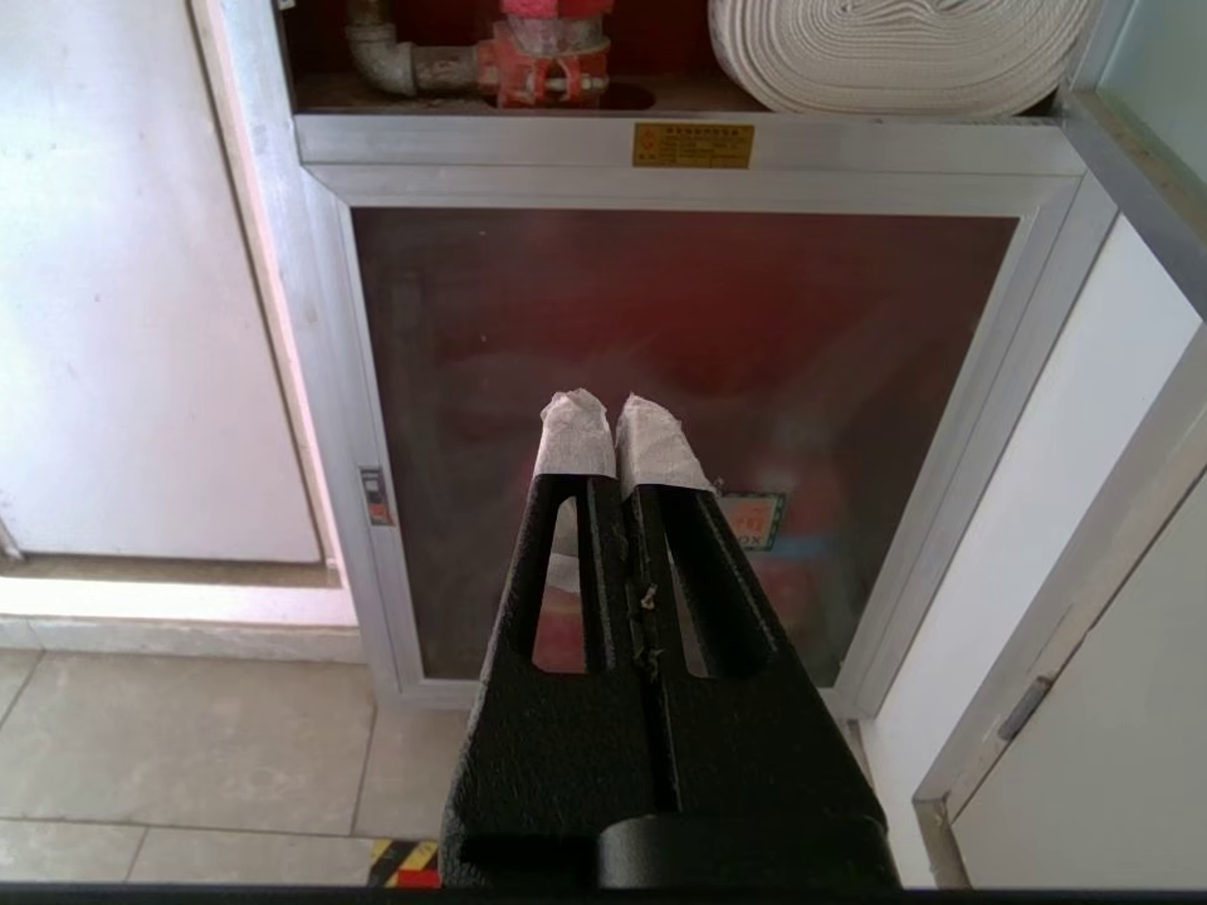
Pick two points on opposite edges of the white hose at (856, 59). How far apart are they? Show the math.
Actual span ≈ 26.4 cm
Edge pixels: (719, 59), (1071, 59)
Span in the image = 1071 - 719 = 352 px
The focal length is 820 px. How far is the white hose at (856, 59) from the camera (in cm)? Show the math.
Distance = focal length * actual span / span in the image = 820 * 26.4 / 352 = 61.5 cm
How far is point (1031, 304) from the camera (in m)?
0.714
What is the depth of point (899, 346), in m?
0.754
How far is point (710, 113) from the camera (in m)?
0.632
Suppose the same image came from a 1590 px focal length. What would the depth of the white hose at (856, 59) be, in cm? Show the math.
Distance = focal length * actual span / span in the image = 1590 * 26.4 / 352 = 119.2 cm
